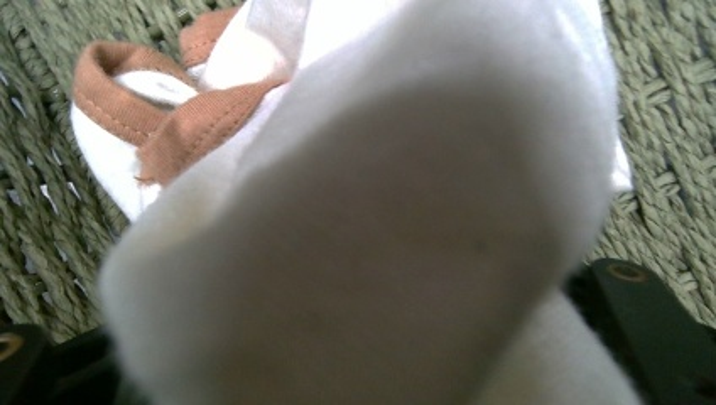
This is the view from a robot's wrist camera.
measured depth of the basket weave at column 43, row 245: 9 cm
the spot at column 51, row 135 camera depth: 11 cm
the spot at column 694, row 181 depth (from camera): 10 cm
estimated depth of the spot at column 41, row 103: 11 cm
camera-to-spot at column 678, row 157 distance: 10 cm
the spot at column 56, row 48 z distance from camera: 11 cm
the spot at column 65, row 135 distance to camera: 10 cm
depth reading for the spot at column 37, row 194: 9 cm
